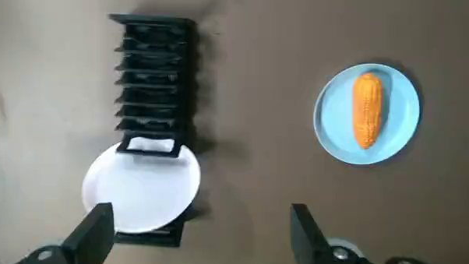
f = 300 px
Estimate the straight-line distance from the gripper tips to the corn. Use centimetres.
The corn is 43.4 cm away.
